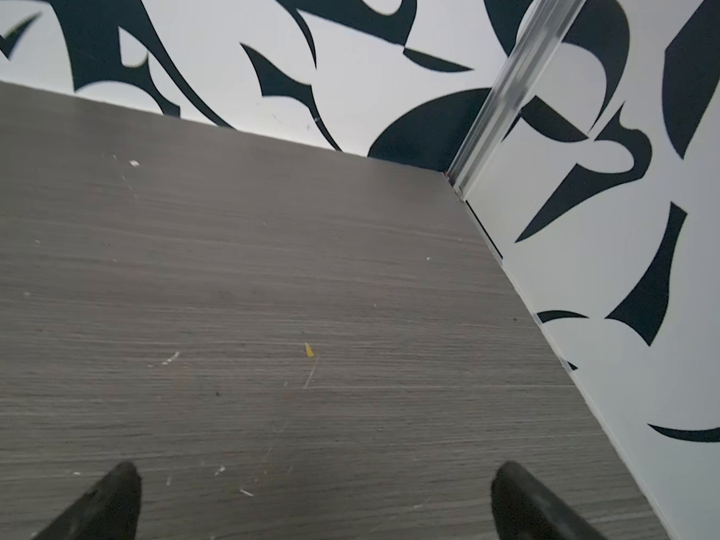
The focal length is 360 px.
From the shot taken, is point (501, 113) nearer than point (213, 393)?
No

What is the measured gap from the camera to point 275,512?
0.617 feet

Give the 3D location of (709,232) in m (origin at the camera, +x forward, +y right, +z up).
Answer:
(0.330, 0.279, 0.028)

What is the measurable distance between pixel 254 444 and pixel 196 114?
1.335 feet

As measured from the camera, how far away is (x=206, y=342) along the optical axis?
0.781 feet

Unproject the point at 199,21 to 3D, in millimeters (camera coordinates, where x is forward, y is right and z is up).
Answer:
(394, -183, 262)

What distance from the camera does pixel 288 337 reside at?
0.266 meters

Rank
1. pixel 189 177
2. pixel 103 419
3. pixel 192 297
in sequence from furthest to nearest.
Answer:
pixel 189 177 > pixel 192 297 > pixel 103 419

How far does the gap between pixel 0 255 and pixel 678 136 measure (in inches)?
21.64

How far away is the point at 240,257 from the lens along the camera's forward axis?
303 millimetres

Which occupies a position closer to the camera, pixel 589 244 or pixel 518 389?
pixel 518 389

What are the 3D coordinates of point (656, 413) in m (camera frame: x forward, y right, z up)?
(0.349, 0.255, -0.117)

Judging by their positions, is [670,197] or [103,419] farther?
[670,197]

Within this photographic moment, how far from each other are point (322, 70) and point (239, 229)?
0.252 m

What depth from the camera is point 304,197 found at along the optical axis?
398mm

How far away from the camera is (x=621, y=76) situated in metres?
0.407

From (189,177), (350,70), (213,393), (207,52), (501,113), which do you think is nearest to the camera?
(213,393)

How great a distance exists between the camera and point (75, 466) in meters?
0.167

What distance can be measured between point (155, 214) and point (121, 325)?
0.114 meters

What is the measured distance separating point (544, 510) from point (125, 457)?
0.635ft

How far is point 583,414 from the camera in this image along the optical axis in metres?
0.320

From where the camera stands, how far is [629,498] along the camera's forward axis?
280 millimetres

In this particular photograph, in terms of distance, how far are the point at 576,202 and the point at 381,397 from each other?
1.065 feet
